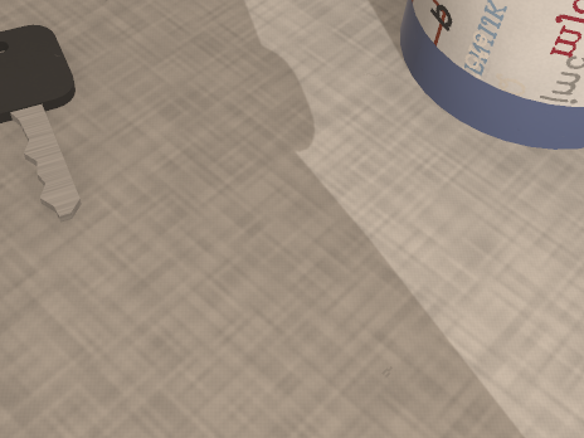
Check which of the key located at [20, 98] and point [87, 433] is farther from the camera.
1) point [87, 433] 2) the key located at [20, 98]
2) the key located at [20, 98]
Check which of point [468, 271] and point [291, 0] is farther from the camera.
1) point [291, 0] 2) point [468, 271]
1) point [291, 0]
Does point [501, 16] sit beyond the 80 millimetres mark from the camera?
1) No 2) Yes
2) Yes
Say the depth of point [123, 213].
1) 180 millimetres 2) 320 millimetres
1) 180 millimetres
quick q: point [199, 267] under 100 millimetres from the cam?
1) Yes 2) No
2) No
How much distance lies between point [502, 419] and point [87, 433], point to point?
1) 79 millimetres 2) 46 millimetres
1) 79 millimetres
